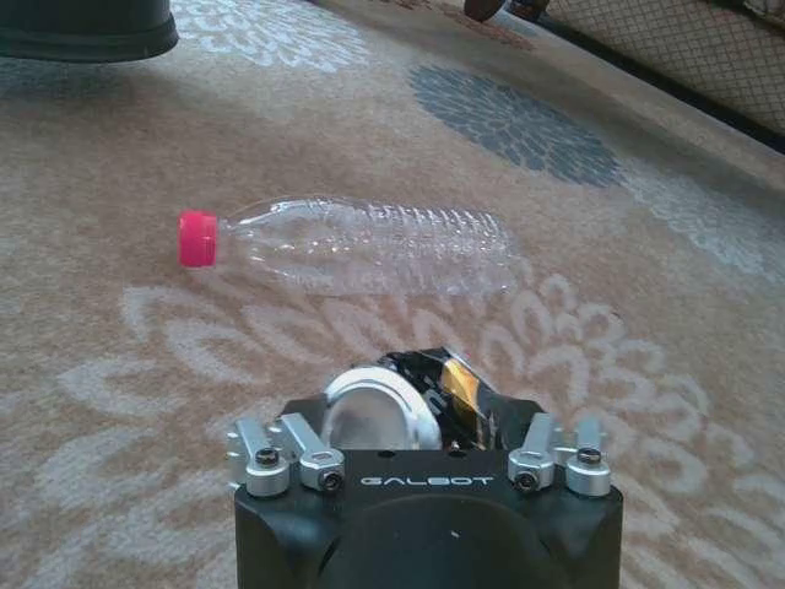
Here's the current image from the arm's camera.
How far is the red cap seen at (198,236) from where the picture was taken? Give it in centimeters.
26.7 centimeters
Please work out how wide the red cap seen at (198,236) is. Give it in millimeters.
20 millimeters
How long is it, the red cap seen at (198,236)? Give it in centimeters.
3.2 centimeters
